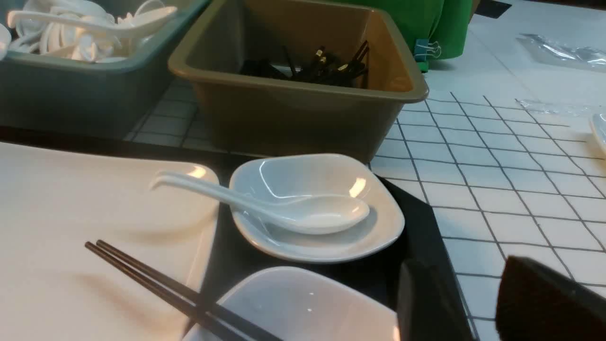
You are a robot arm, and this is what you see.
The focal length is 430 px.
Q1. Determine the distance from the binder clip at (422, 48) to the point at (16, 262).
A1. 0.570 m.

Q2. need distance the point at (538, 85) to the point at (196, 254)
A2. 0.628 m.

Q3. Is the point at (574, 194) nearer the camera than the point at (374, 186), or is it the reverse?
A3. The point at (374, 186).

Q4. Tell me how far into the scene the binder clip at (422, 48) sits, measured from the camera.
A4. 0.646 m.

